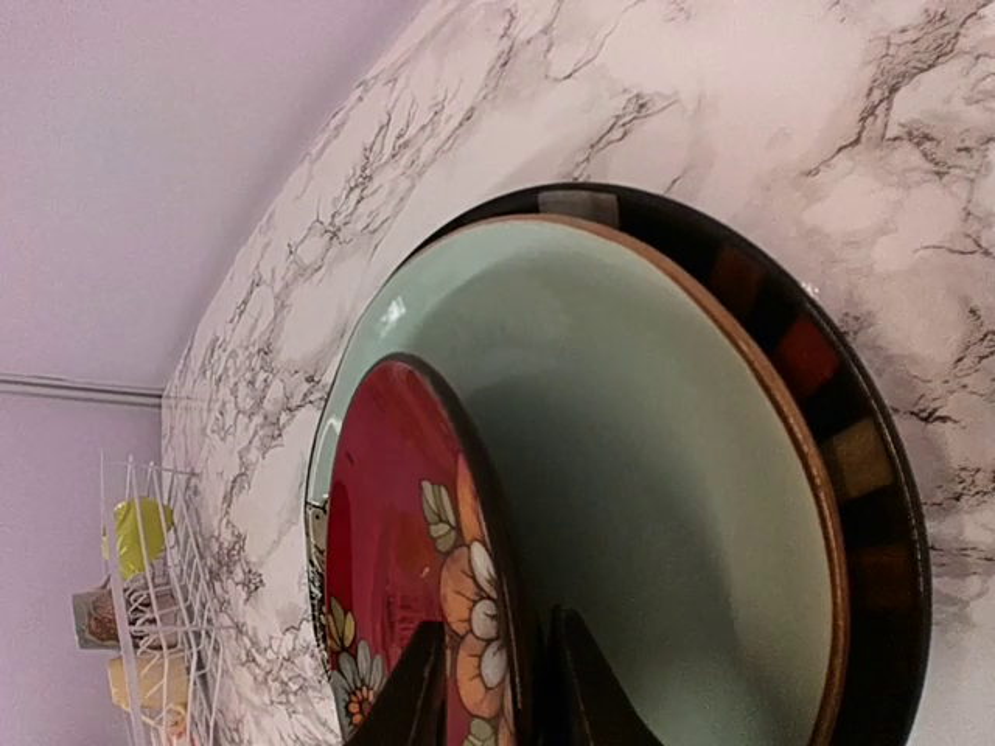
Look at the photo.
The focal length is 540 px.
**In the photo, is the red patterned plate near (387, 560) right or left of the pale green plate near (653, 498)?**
left

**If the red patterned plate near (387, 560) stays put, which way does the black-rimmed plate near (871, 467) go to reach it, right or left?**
left

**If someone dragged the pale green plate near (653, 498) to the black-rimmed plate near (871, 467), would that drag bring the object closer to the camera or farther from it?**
closer

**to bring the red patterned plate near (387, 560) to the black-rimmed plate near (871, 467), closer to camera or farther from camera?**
closer

